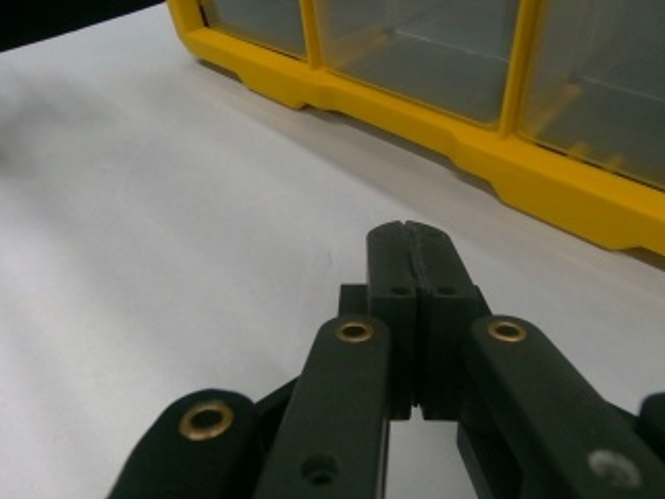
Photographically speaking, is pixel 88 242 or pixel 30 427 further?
pixel 88 242

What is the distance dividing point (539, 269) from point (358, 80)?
0.443 ft

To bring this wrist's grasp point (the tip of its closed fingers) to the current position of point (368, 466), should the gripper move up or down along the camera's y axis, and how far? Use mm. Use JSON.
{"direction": "down", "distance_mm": 17}

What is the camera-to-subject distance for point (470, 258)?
178 mm

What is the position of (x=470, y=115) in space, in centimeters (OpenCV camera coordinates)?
(6.1, -6.0, 19.6)

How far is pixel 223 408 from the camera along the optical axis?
0.203ft

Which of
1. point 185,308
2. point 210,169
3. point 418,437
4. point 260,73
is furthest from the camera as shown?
point 260,73

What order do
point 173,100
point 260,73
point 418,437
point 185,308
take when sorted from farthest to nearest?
point 173,100 → point 260,73 → point 185,308 → point 418,437

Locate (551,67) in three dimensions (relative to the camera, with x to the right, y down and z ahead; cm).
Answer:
(8.0, -6.6, 15.8)

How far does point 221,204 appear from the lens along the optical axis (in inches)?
8.69

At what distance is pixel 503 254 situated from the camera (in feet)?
0.58

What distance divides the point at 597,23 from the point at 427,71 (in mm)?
75

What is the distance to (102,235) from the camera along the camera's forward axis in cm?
21.4

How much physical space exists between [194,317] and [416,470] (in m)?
0.10

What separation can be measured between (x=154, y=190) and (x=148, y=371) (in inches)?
4.25

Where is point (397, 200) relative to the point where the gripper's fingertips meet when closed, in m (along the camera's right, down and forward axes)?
(0.013, -0.029, 0.097)

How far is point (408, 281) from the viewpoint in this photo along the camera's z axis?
0.09 metres

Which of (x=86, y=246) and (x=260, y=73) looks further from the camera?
(x=260, y=73)

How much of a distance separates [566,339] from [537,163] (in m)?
0.07

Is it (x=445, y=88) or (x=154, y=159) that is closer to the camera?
(x=445, y=88)

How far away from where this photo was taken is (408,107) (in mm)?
216

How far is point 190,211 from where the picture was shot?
221mm

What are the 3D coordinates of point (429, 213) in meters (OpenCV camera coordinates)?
(0.044, -0.016, 0.200)

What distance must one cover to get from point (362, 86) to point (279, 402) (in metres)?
0.20

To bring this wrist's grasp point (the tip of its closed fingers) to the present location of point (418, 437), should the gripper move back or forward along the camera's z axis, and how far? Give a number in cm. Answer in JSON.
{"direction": "forward", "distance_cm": 1.9}

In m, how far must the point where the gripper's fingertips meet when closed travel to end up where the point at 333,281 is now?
0.07

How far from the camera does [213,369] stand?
15.7 cm
